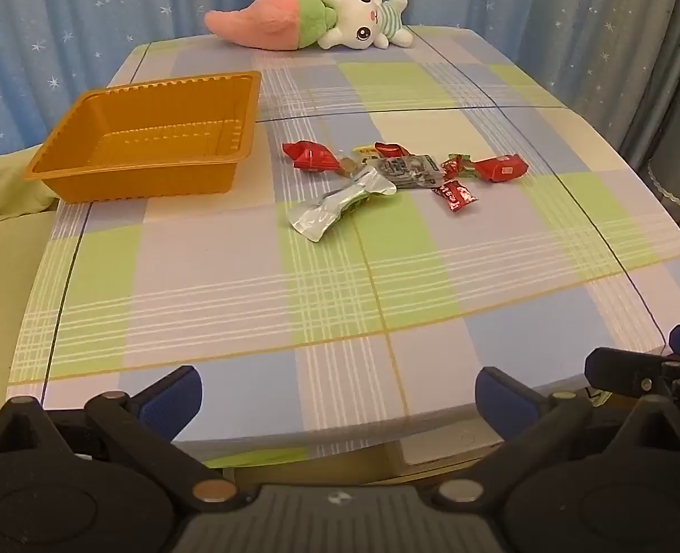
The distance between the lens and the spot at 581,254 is 0.416 meters.
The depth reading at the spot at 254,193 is 0.455 meters.
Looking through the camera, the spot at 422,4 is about 0.871 meters away.
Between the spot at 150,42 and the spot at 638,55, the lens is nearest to the spot at 150,42.
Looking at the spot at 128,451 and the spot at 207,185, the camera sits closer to the spot at 128,451.
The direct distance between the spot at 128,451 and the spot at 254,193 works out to 0.409 meters.
